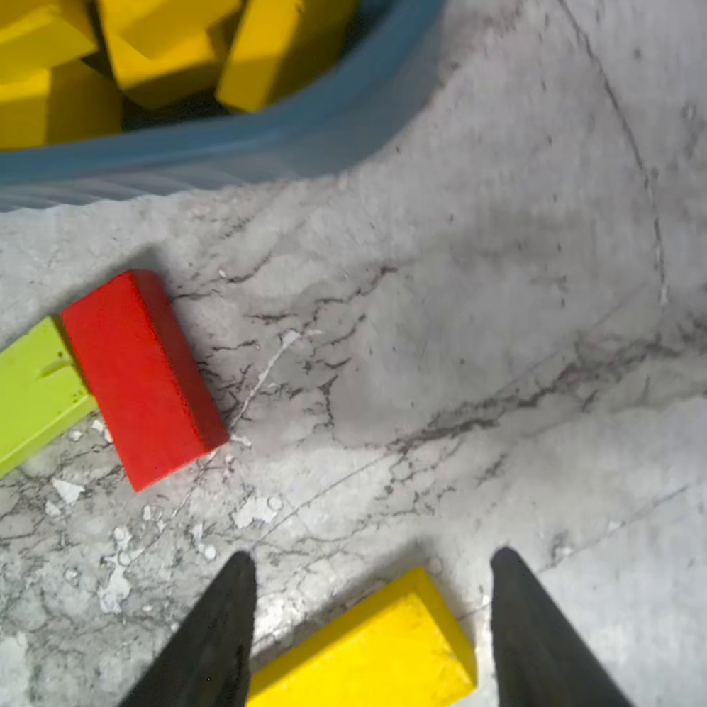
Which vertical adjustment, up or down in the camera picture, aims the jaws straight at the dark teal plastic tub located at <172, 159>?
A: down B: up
B
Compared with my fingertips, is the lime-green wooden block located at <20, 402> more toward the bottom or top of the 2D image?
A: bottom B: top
B
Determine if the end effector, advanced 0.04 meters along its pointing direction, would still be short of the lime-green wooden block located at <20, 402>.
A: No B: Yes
B
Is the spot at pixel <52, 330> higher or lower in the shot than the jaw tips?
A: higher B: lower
A
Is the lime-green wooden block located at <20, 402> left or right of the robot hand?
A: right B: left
B
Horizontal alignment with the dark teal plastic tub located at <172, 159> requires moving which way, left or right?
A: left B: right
A
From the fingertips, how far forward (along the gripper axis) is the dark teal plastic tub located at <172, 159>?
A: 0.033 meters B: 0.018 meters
A
